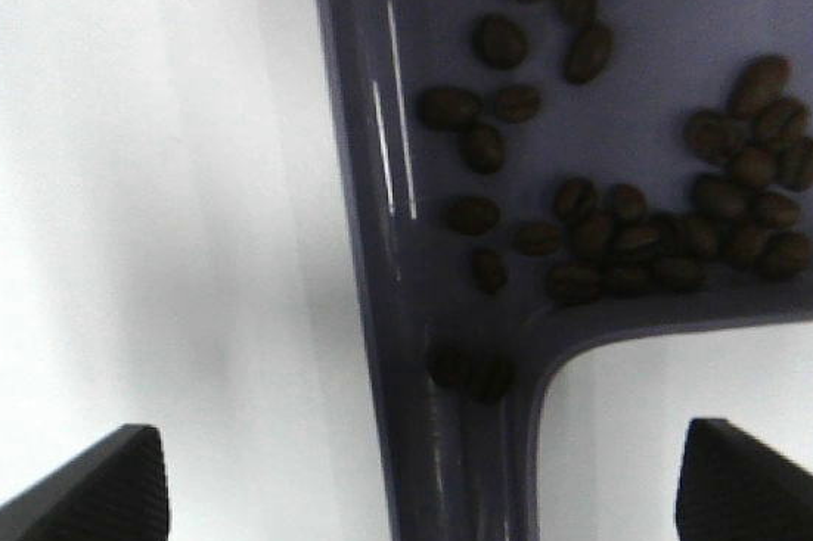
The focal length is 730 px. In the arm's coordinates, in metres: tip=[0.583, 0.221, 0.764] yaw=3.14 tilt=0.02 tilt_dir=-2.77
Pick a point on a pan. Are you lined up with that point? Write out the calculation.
Pan: pixel (396, 137)
Where the gripper would land: (415, 372)
Offset right in the image ≈ -0.005 m
Offset up in the image ≈ 0.049 m
Image right, in the arm's axes = (cos(yaw), sin(yaw)) = (cos(3.14), sin(3.14)) = (-1.000, 0.002)
Image up, in the arm's axes = (-sin(yaw), cos(yaw)) = (-0.002, -1.000)
Move = offset right · image right + offset up · image up = -0.005 · (-1.000, 0.002) + 0.049 · (-0.002, -1.000) = (0.005, -0.049) m
New position = tip + move = (0.583, 0.221) + (0.005, -0.049) = (0.588, 0.172) m
Distance to move = √(0.005² + (-0.049)²) = 0.049 m
Lined up (within 0.02 m)? 0.049 ≥ 0.02, so no
